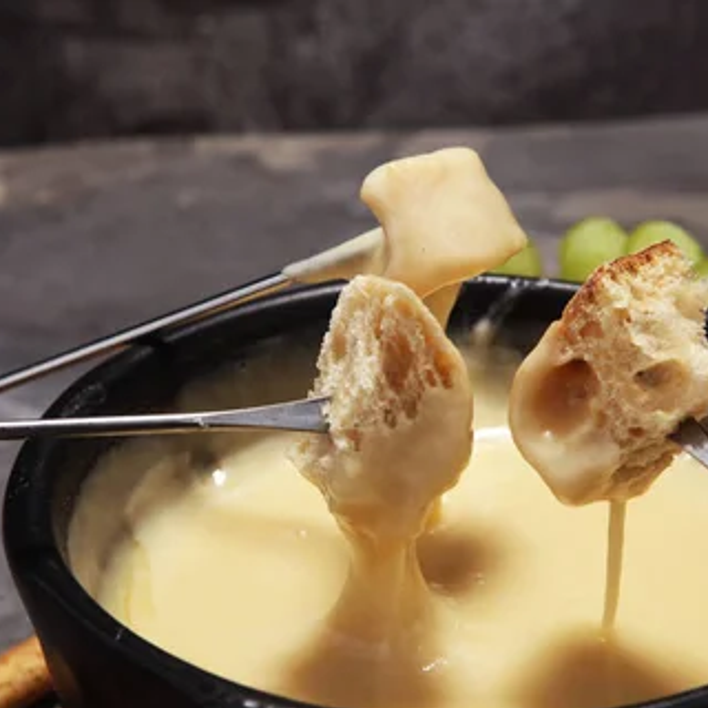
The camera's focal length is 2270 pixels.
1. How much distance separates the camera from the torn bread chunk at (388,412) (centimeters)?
It's 30.9 cm away.
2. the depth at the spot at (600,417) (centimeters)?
31.2 cm or so.
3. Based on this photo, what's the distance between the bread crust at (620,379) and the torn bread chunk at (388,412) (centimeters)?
Approximately 3.2 cm.
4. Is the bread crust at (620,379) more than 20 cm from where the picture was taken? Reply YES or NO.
YES
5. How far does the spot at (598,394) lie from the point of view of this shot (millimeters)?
That's 311 mm.
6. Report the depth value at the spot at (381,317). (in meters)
0.307 m or so.
